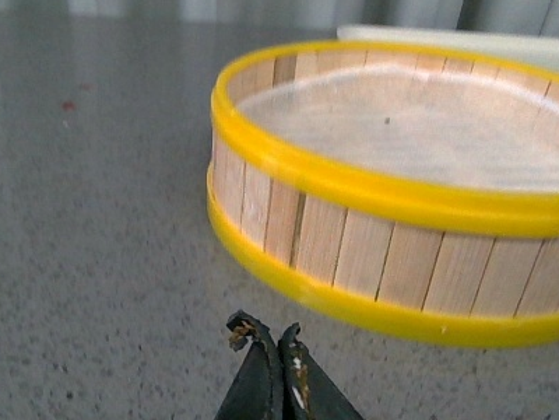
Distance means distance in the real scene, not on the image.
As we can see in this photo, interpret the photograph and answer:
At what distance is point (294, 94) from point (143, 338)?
0.208m

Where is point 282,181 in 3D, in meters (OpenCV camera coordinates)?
(0.001, -0.011, 0.221)

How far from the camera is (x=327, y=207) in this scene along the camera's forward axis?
0.703 ft

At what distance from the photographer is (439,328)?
0.727 feet

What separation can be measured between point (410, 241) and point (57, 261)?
0.503ft

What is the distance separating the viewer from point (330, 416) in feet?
0.251

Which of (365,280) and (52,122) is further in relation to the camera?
(52,122)

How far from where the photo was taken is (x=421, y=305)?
0.219 m

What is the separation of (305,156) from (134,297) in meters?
0.092

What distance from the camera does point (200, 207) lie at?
0.988ft

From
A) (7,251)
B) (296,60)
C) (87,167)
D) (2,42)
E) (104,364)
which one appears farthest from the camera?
(2,42)

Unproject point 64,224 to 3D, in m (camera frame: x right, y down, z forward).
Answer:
(-0.109, 0.007, 0.273)

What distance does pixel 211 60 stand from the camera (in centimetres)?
56.8

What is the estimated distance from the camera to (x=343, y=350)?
217 mm

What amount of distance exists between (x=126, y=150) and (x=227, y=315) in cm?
17.3

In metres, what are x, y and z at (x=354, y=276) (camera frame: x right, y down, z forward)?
(0.029, 0.026, 0.222)

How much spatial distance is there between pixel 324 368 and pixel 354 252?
0.148ft

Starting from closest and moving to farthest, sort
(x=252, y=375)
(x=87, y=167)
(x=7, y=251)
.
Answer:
(x=252, y=375), (x=7, y=251), (x=87, y=167)

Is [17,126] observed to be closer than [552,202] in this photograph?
No

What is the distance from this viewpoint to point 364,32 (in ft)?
2.295

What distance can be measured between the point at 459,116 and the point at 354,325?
0.663 feet

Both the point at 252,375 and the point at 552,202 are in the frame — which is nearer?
the point at 252,375

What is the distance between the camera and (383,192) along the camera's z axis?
0.202 metres
